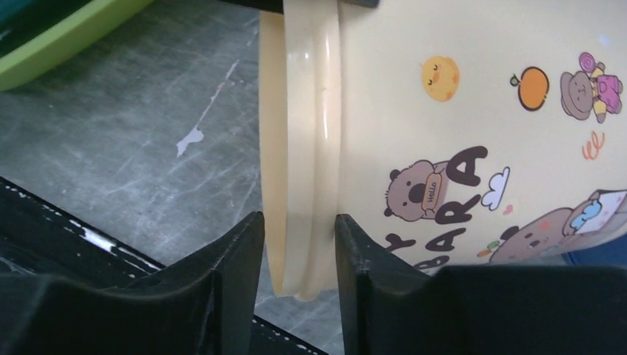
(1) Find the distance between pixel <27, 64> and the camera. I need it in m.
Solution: 0.267 m
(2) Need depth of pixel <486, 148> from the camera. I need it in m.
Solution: 0.158 m
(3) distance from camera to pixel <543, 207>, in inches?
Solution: 7.1 in
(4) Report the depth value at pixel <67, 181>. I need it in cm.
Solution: 33.4 cm
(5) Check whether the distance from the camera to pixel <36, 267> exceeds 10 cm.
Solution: yep
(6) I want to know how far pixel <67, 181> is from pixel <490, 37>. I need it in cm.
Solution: 37.3 cm
